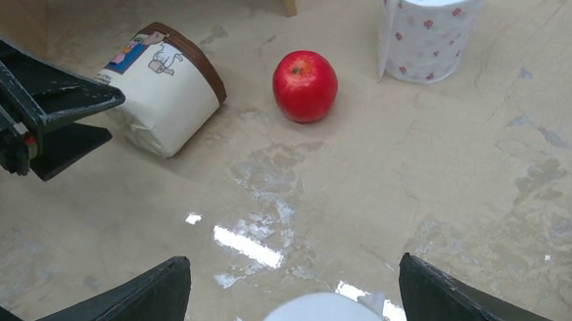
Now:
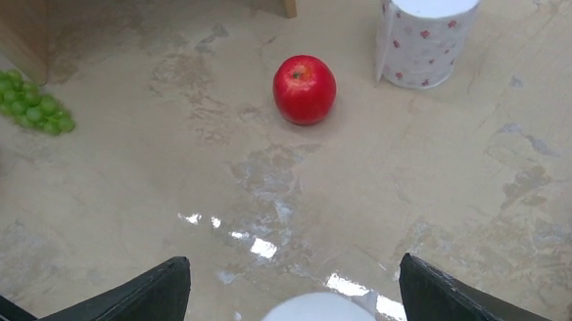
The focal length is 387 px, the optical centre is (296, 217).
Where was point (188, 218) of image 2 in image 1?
[187, 221]
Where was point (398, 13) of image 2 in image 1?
[399, 3]
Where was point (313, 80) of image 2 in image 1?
[314, 75]
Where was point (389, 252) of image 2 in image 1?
[396, 251]
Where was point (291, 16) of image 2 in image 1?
[291, 14]
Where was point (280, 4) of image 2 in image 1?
[280, 3]
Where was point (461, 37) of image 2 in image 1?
[466, 27]
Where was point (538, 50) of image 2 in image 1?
[547, 40]
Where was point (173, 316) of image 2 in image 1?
on the gripper
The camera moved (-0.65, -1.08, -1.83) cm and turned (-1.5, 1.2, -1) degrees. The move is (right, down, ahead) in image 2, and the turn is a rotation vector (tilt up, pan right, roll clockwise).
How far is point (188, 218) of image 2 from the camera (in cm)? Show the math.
In image 1: (187, 221)
Lens distortion: small
With the camera's turn undone = (187, 221) rotated by (1.5, -1.2, 1) degrees = (178, 209)
Shift in x = 178 - 188 = -10 px
Pixels from centre = 178 - 296 = -118 px
Depth = (focal length × move right - pixels from centre × move ahead) / shift = (387 × (-0.65) - (-118) × (-1.83)) / (-10) = (-251.55 - 215.94) / (-10) = -467.49 / (-10) = 46.7 cm
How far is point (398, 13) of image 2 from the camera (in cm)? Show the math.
In image 1: (399, 3)
Lens distortion: small
With the camera's turn undone = (399, 3) rotated by (1.5, -1.2, 1) degrees = (396, -7)
Shift in y = -7 - 13 = -20 px
Pixels from centre = -7 - 217 = -224 px
Depth = (focal length × move down - pixels from centre × move ahead) / shift = (387 × (-1.08) - (-224) × (-1.83)) / (-20) = (-417.96 - 409.92) / (-20) = -827.88 / (-20) = 41.4 cm
